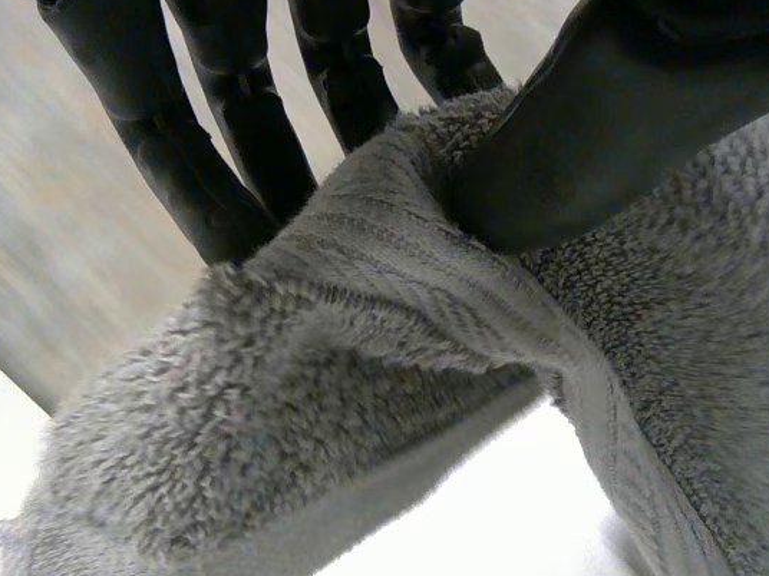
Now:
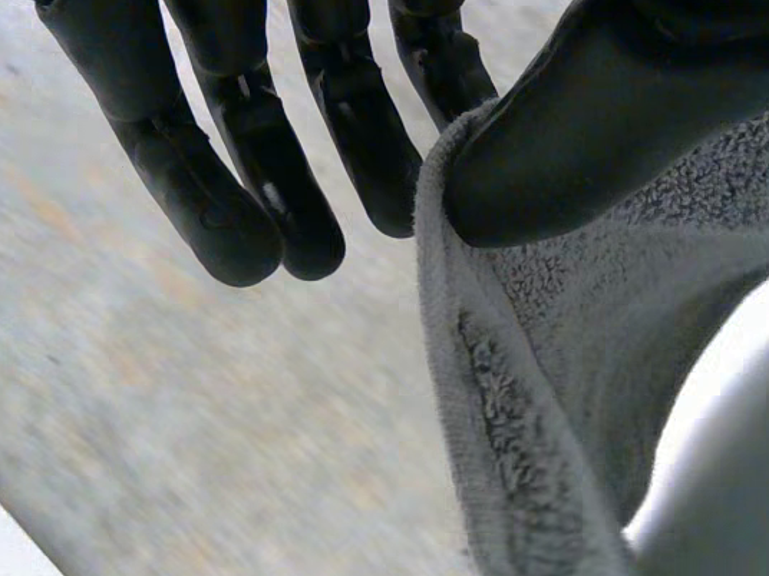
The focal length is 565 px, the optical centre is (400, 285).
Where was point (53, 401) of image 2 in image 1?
out of view
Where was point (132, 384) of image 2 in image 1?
[53, 208]
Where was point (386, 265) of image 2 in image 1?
[302, 126]
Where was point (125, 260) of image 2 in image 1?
[41, 84]
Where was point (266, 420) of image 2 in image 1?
[181, 253]
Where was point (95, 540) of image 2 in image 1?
[22, 340]
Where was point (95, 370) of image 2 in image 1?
[14, 190]
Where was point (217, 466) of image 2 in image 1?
[135, 288]
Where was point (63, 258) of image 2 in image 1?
out of view
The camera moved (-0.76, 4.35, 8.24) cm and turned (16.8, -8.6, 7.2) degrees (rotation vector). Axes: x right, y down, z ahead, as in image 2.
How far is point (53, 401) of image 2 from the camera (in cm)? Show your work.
Same point in image 1: out of view, so can't triangulate
Depth ≈ 57.0 cm
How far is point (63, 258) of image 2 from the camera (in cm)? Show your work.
Same point in image 1: out of view, so can't triangulate
Depth ≈ 59.0 cm
